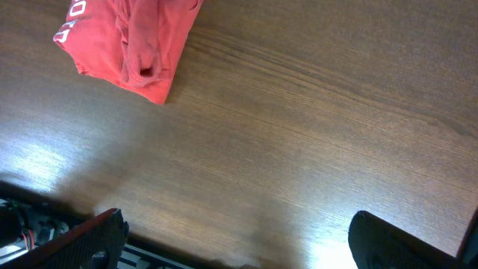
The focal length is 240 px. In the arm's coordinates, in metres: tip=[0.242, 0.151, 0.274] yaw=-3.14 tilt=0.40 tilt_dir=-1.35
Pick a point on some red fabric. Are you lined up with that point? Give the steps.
Red fabric: pixel (122, 36)
Spot straight below the gripper: (254, 149)
Error right in the picture ≈ -0.180 m
Error up in the picture ≈ 0.157 m
Picture right, in the arm's axes = (cos(yaw), sin(yaw)) = (cos(-3.14), sin(-3.14)) = (-1.000, -0.002)
Picture up, in the arm's axes = (-sin(yaw), cos(yaw)) = (0.002, -1.000)
Move = error right · picture right + error up · picture up = -0.180 · (-1.000, -0.002) + 0.157 · (0.002, -1.000) = (0.180, -0.157) m
Target = tip + move = (0.242, 0.151) + (0.180, -0.157) = (0.422, -0.006) m
Length of the move = √(0.180² + (-0.157)²) = 0.239 m
Lined up (within 0.02 m)? 0.239 ≥ 0.02, so no
